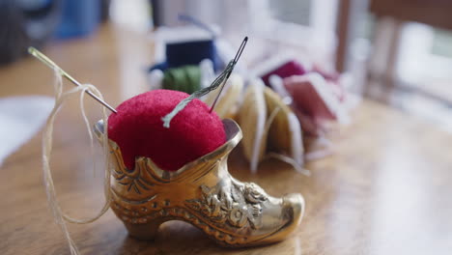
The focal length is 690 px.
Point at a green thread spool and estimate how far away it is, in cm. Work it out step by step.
Position in the image: (183, 79)
Opposite edges: (163, 80), (200, 77)
Span in pixels = √((200 − 163)² + (80 − 77)²) = 37 px
True span ≈ 1.8 cm
Depth = focal length × true span / span in pixels = 690 × 1.8 / 37 = 33.6 cm
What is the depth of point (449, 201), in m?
0.311
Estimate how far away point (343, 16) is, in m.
0.485
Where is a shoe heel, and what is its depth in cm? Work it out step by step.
Position in the image: (143, 230)
Opposite edges: (127, 230), (157, 230)
Span in pixels = 157 − 127 = 30 px
True span ≈ 1.2 cm
Depth = focal length × true span / span in pixels = 690 × 1.2 / 30 = 27.6 cm
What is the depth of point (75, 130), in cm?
38.1
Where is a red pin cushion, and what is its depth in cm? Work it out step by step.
Position in the image: (159, 138)
Opposite edges: (108, 127), (225, 133)
Span in pixels = √((225 − 108)² + (133 − 127)²) = 117 px
True span ≈ 4.3 cm
Depth = focal length × true span / span in pixels = 690 × 4.3 / 117 = 25.4 cm
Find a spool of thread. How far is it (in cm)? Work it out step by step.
Position in the image: (191, 53)
Opposite edges: (166, 54), (215, 52)
Span in pixels = √((215 − 166)² + (54 − 52)²) = 49 px
True span ≈ 2.6 cm
Depth = focal length × true span / span in pixels = 690 × 2.6 / 49 = 36.6 cm
